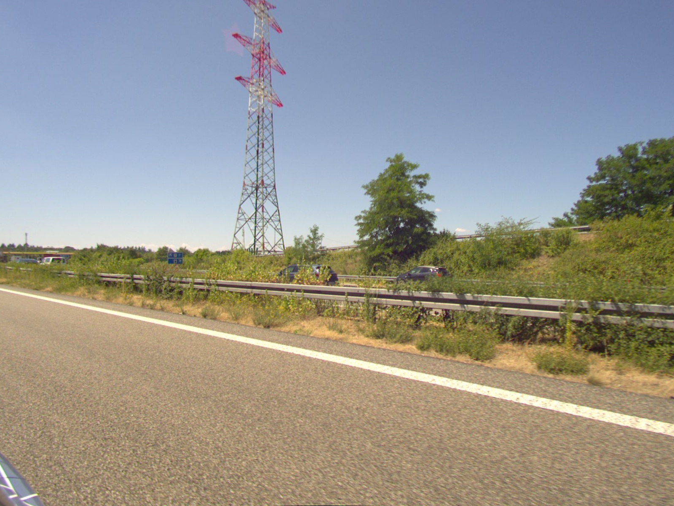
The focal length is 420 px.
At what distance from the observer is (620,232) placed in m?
30.0

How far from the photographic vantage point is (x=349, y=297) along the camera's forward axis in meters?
9.12

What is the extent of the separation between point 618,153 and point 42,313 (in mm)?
45906

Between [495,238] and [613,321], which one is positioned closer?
[613,321]

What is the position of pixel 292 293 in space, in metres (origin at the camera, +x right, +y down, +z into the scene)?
(-1.10, 0.99, 10.49)

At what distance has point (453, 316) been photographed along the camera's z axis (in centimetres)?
750

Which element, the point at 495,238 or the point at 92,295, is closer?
the point at 92,295

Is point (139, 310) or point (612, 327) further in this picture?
point (139, 310)

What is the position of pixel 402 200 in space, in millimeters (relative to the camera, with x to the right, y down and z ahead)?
(6085, -4784, 39339)

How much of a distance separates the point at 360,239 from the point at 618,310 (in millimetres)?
35513

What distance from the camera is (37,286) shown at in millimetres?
20252

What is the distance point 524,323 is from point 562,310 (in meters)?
0.58

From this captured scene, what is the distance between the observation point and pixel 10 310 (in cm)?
1242

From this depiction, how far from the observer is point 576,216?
4305 cm

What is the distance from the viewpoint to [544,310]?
6.72 metres

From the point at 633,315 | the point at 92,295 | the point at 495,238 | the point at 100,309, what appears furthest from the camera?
the point at 495,238

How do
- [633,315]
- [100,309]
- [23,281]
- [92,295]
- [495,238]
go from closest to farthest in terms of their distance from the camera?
[633,315]
[100,309]
[92,295]
[23,281]
[495,238]

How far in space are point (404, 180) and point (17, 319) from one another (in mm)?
35246

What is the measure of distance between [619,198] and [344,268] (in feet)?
88.8

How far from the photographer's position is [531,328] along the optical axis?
6.98m

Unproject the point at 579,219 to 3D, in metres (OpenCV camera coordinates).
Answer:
(26.53, -3.54, 46.53)

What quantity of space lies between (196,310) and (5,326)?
4296mm

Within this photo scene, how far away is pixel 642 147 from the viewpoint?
3906cm
